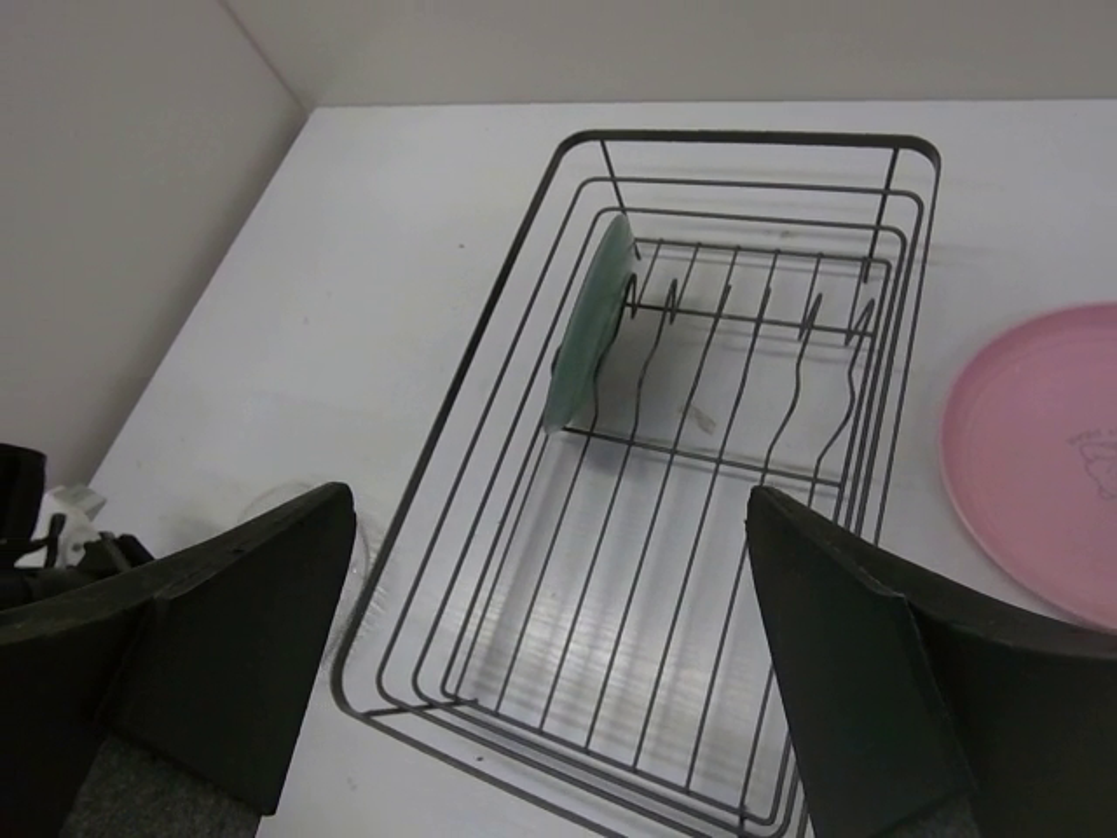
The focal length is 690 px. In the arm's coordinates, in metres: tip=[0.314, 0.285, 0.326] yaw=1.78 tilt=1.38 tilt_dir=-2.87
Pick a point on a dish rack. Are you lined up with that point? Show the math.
Dish rack: pixel (555, 632)
Going straight down, the gripper lands at: (734, 684)
Offset right in the image ~ -0.111 m
Offset up in the image ~ 0.035 m
Image right, in the arm's axes = (cos(yaw), sin(yaw)) = (cos(1.78), sin(1.78)) = (-0.208, 0.978)
Image up, in the arm's axes = (-sin(yaw), cos(yaw)) = (-0.978, -0.208)
Move = offset right * image right + offset up * image up = -0.111 * (-0.208, 0.978) + 0.035 * (-0.978, -0.208) = (-0.011, -0.116) m
Goal = tip + move = (0.314, 0.285) + (-0.011, -0.116) = (0.303, 0.169) m
Length of the move = sqrt((-0.011)**2 + (-0.116)**2) = 0.117 m
Lined up (within 0.02 m)? 0.117 >= 0.02, so no
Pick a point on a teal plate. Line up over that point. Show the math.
Teal plate: pixel (590, 323)
Going straight down, the gripper lands at: (734, 684)
Offset right in the image ~ -0.046 m
Offset up in the image ~ 0.182 m
Image right, in the arm's axes = (cos(yaw), sin(yaw)) = (cos(1.78), sin(1.78)) = (-0.208, 0.978)
Image up, in the arm's axes = (-sin(yaw), cos(yaw)) = (-0.978, -0.208)
Move = offset right * image right + offset up * image up = -0.046 * (-0.208, 0.978) + 0.182 * (-0.978, -0.208) = (-0.168, -0.083) m
Goal = tip + move = (0.314, 0.285) + (-0.168, -0.083) = (0.146, 0.202) m
Length of the move = sqrt((-0.168)**2 + (-0.083)**2) = 0.187 m
Lined up before moving (within 0.02 m)? 0.187 >= 0.02, so no
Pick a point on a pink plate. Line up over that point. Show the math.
Pink plate: pixel (1030, 423)
Going straight down, the gripper lands at: (734, 684)
Offset right in the image ~ 0.194 m
Offset up in the image ~ 0.141 m
Image right, in the arm's axes = (cos(yaw), sin(yaw)) = (cos(1.78), sin(1.78)) = (-0.208, 0.978)
Image up, in the arm's axes = (-sin(yaw), cos(yaw)) = (-0.978, -0.208)
Move = offset right * image right + offset up * image up = 0.194 * (-0.208, 0.978) + 0.141 * (-0.978, -0.208) = (-0.178, 0.160) m
Goal = tip + move = (0.314, 0.285) + (-0.178, 0.160) = (0.136, 0.445) m
Length of the move = sqrt((-0.178)**2 + 0.160**2) = 0.239 m
Lined up before moving (within 0.02 m)? 0.239 >= 0.02, so no
